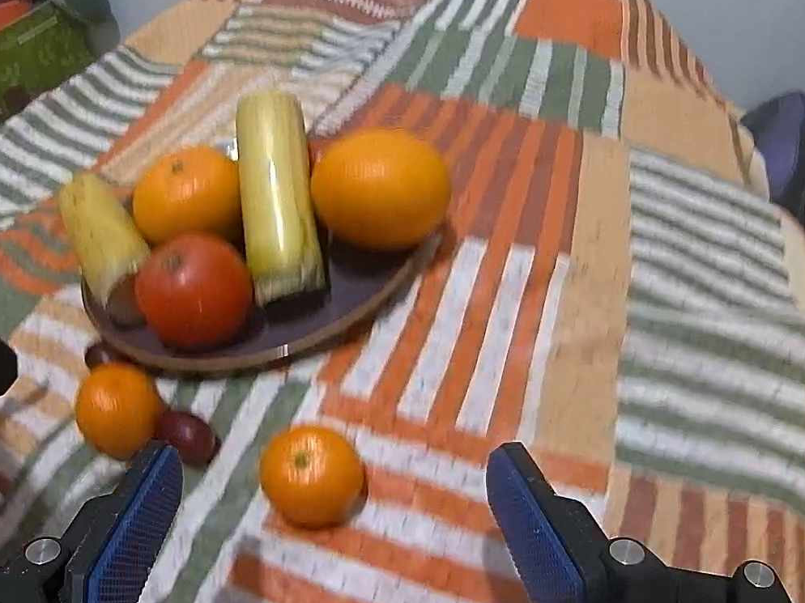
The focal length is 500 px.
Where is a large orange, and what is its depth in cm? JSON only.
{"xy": [379, 185], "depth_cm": 20.7}
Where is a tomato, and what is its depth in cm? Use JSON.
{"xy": [194, 284], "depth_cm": 19.7}
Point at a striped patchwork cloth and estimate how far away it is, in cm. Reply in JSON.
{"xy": [618, 306], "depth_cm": 21.4}
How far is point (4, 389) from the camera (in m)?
0.130
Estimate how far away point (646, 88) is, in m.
0.353
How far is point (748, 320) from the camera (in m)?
0.193
